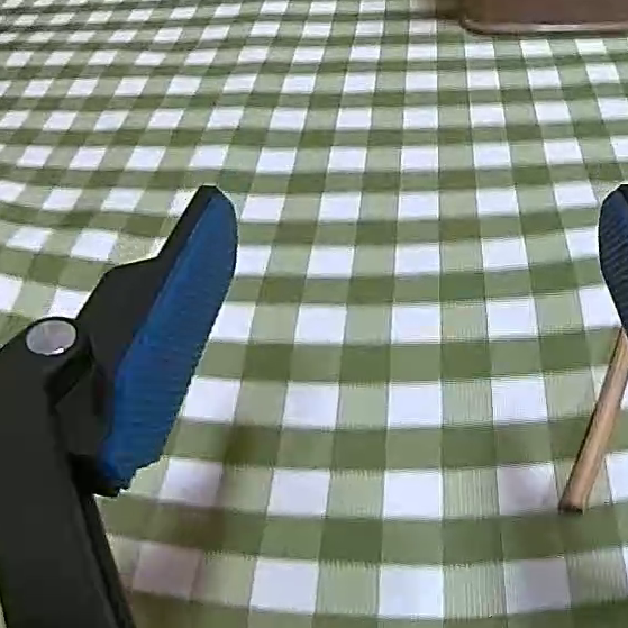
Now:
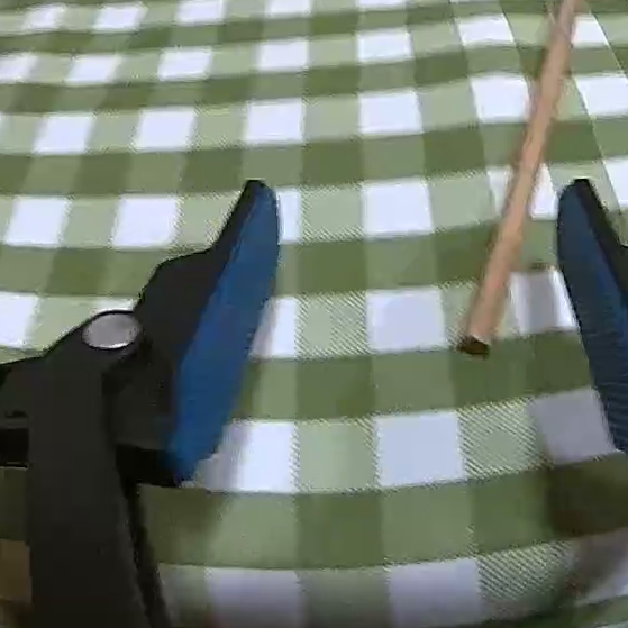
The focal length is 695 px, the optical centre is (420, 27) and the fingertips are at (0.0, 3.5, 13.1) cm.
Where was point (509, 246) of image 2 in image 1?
[604, 433]
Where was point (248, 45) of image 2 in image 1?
[384, 247]
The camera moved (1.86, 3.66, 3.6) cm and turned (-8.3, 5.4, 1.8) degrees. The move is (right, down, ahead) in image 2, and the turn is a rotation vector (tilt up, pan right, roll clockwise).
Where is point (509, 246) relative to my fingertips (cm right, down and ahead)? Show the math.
In image 1: (604, 433)
Lens distortion: too large to triangulate
Depth ~ 14.2 cm
Right of the camera ~ 1.9 cm
Down from the camera ~ 4.7 cm
From the fingertips = (right, down, depth) - fingertips = (1.9, 4.7, 14.2) - (0.0, 3.5, 13.1) = (1.9, 1.2, 1.1) cm
Would the fingertips close on that exact spot? maybe
